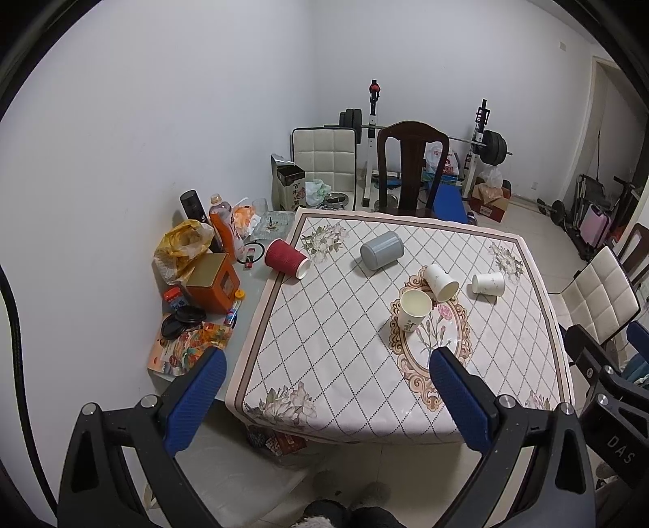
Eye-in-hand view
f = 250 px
### Measured against the red ribbed cup seen at column 282, row 257, does the plain white cup seen at column 490, row 283 sit left or right in the frame?
right

### Keeping the camera still, which direction would the orange box seen at column 213, row 283 have to move to be centred left-to-right in the image? Answer left or right.
right

### I need the red ribbed cup seen at column 282, row 257 at the grey cup seen at column 381, row 250. Do I move it left or right in the picture?
right

### Could you check if the white paper cup seen at column 442, row 284 is to the left or right of the orange box seen at column 213, row 283 in this image?
right

